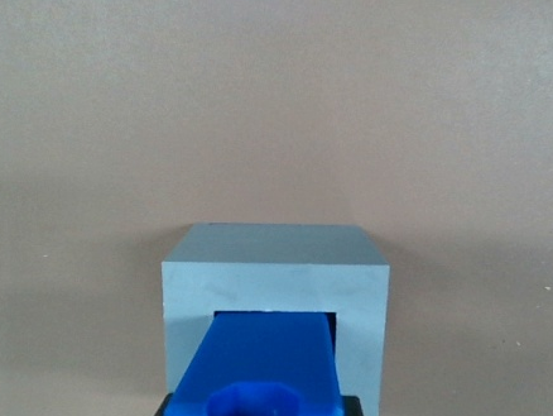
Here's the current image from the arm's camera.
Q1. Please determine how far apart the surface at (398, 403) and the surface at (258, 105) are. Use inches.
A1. 7.6 inches

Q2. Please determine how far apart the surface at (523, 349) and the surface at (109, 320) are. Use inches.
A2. 9.7 inches

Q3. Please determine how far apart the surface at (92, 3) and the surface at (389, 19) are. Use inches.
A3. 5.8 inches

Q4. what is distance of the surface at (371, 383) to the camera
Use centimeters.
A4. 20.0 centimeters

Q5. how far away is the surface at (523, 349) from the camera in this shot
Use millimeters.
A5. 280 millimeters

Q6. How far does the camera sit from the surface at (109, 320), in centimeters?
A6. 27.8 centimeters

